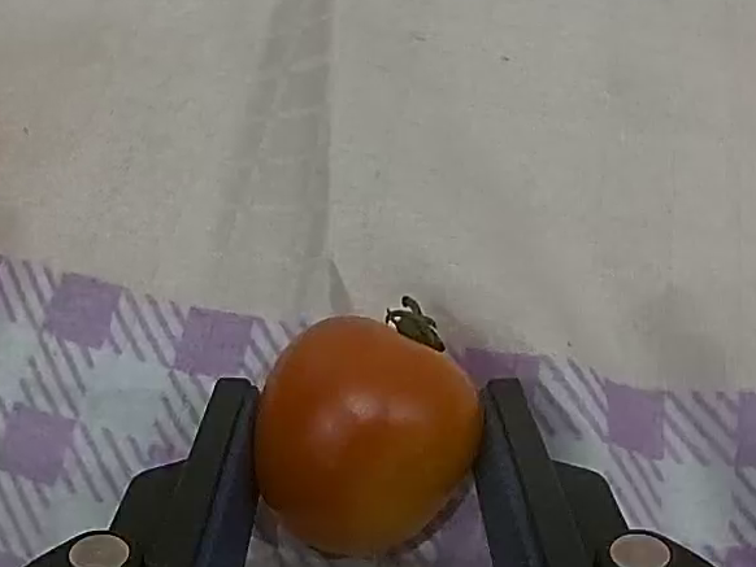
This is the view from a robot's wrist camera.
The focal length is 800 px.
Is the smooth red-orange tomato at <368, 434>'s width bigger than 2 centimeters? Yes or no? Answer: Yes
